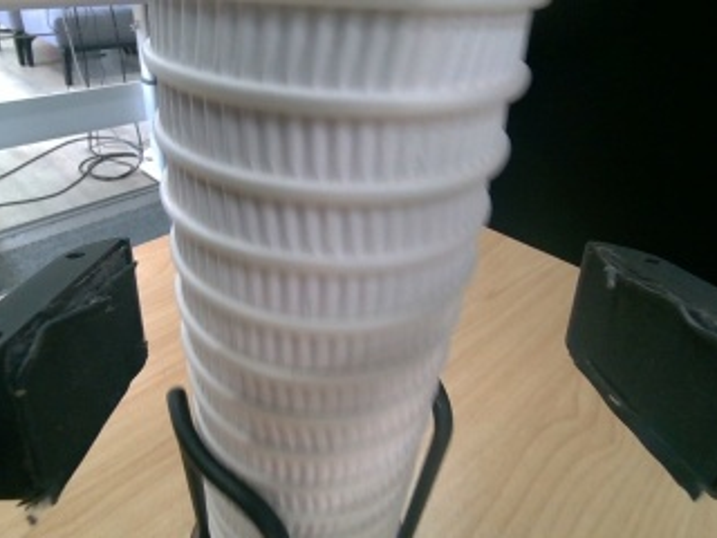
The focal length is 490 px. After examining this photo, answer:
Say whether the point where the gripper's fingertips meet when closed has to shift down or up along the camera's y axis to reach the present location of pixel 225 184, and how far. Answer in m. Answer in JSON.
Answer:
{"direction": "up", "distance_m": 0.022}

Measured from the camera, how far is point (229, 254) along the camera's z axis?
92mm

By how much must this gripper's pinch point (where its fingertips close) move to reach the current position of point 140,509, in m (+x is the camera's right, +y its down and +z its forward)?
(-0.117, 0.120, 0.134)

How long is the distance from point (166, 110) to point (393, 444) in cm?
10.0

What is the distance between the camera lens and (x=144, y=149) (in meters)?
2.12

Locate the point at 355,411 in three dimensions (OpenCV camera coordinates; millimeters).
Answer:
(-1, 34, 116)

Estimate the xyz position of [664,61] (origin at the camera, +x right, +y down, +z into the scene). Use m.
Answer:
(0.374, -0.255, 0.620)

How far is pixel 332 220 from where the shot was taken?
87 mm

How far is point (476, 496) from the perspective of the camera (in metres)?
0.28

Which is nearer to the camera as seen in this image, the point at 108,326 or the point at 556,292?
the point at 108,326

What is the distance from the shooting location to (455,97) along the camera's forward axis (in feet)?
0.27

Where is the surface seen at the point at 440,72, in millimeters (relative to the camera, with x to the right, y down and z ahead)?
(13, -31, 78)

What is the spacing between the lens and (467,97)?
0.268 ft

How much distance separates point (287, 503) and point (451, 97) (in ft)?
0.37

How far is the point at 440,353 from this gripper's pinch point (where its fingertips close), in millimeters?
26

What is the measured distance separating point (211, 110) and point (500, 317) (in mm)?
370

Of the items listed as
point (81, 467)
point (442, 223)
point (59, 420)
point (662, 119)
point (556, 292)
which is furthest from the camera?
point (662, 119)

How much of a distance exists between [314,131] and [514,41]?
0.124ft

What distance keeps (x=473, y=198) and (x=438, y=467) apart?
4.75 inches

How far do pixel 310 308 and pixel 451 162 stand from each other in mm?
38

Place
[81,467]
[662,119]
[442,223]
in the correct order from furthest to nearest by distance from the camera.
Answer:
[662,119]
[81,467]
[442,223]

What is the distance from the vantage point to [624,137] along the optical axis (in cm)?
67.1

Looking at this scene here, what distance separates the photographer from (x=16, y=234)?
1.51 metres

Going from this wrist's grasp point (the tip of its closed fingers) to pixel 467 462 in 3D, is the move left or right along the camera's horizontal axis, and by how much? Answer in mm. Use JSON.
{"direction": "right", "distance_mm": 63}

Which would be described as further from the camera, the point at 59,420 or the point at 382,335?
the point at 382,335

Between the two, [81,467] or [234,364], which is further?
[81,467]

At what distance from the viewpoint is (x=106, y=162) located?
2.00 m
